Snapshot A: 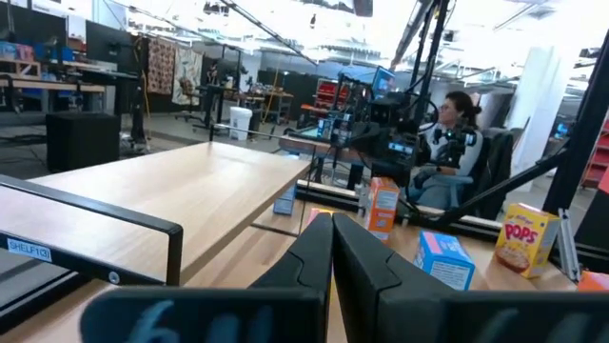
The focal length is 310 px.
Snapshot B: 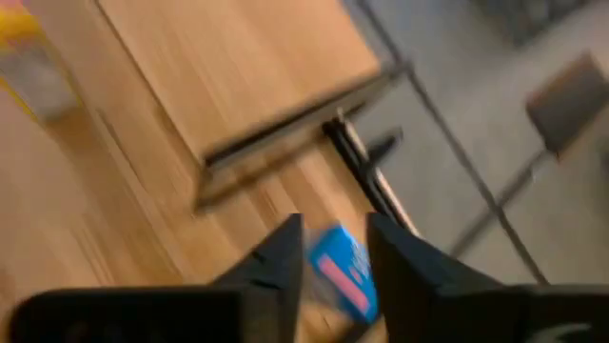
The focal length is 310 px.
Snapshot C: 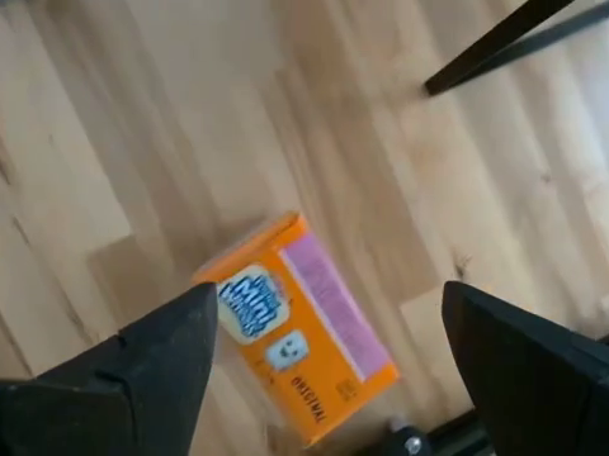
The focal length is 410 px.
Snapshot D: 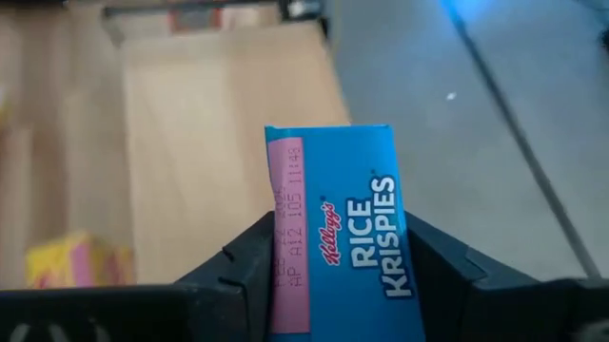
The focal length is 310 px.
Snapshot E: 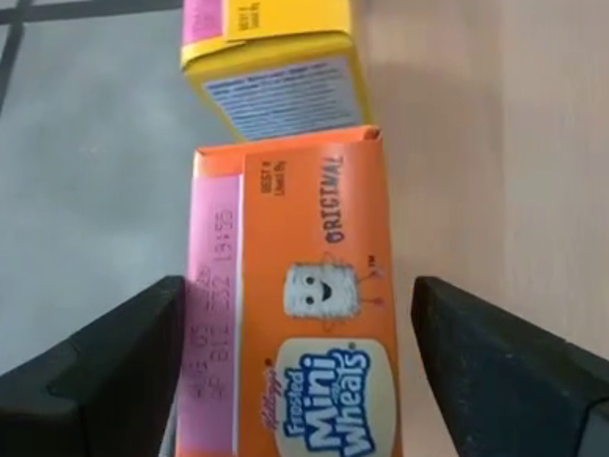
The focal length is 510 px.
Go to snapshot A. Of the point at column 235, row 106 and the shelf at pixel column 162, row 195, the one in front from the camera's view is the shelf at pixel column 162, row 195.
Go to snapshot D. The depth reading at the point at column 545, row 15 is 7 feet.
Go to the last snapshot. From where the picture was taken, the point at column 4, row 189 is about 5 feet away.
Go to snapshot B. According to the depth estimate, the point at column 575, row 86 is 9 feet from the camera.
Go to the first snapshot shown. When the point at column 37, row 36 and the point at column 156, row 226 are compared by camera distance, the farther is the point at column 37, row 36.
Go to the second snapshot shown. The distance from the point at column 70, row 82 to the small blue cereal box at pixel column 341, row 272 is 1 foot.
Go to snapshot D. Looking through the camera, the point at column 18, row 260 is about 1 foot away.
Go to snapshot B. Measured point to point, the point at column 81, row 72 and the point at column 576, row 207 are 9 feet apart.
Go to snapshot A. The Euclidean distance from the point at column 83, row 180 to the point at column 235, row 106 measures 15 feet.
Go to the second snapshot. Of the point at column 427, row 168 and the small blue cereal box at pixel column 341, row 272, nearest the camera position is the small blue cereal box at pixel column 341, row 272.
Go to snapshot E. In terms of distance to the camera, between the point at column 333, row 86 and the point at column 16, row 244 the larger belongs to the point at column 16, row 244.
